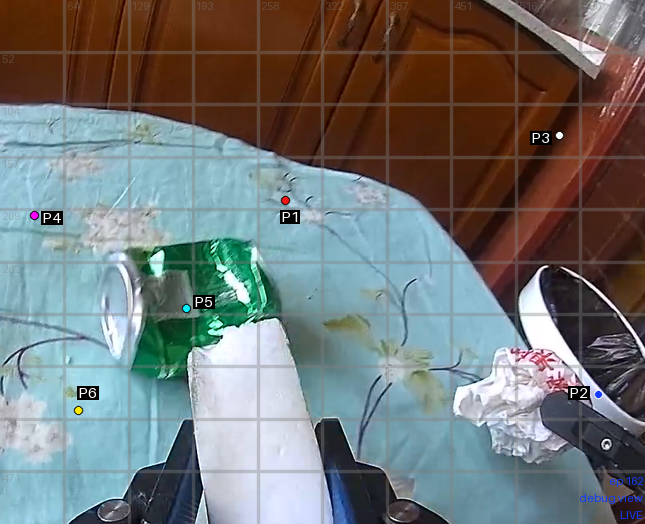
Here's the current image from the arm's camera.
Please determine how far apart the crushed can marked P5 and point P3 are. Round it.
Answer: 101 cm
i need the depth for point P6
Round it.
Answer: 16 cm
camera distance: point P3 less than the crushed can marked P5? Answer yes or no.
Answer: no
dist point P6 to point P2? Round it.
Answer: 36 cm
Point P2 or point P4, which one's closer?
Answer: point P4
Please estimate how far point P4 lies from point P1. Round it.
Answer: 19 cm
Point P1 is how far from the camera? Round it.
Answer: 35 cm
